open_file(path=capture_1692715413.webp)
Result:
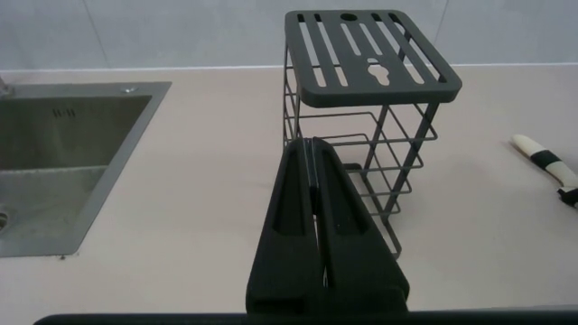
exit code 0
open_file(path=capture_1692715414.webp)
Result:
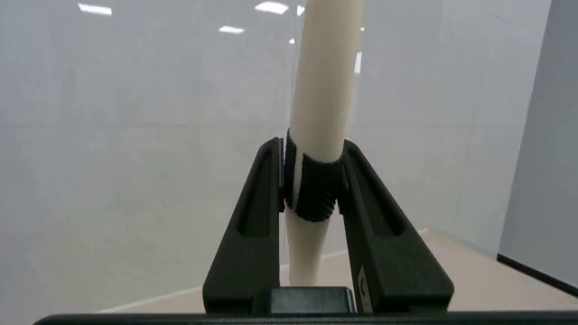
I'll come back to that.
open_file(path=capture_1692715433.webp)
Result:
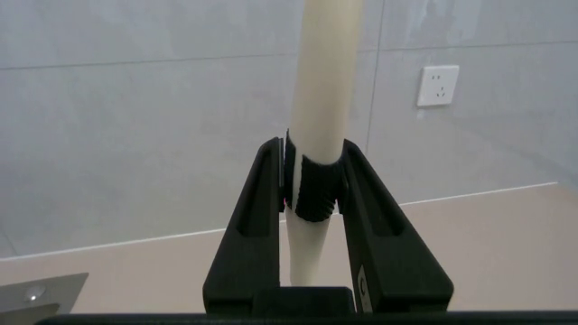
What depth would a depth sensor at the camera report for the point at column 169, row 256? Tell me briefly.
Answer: Around 615 millimetres.
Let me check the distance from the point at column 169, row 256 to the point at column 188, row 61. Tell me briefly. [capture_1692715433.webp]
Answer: 392 millimetres or so.
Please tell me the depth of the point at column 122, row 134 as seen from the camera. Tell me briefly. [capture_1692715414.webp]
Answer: The depth is 547 millimetres.
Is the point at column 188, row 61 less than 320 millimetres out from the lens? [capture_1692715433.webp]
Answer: No.
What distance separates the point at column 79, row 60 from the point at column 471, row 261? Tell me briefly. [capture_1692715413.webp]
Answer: It's about 806 millimetres.
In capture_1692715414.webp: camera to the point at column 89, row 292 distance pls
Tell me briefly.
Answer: Roughly 565 millimetres.
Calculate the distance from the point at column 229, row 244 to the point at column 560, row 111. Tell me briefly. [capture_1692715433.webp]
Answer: About 1019 millimetres.
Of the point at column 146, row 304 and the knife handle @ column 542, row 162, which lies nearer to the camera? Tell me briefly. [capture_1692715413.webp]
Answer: The point at column 146, row 304 is closest.
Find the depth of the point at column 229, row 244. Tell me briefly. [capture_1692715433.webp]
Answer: Approximately 72 millimetres.
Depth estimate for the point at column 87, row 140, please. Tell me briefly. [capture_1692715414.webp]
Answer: 522 millimetres, roughly.
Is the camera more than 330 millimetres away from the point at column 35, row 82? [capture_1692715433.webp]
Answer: Yes.
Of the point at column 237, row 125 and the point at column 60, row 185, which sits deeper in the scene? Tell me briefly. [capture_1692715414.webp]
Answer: The farther one is the point at column 237, row 125.
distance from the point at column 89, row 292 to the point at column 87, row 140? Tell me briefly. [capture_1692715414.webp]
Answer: Somewhere around 293 millimetres.
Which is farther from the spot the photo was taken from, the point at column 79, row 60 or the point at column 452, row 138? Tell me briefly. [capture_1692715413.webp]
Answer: I'd go with the point at column 79, row 60.
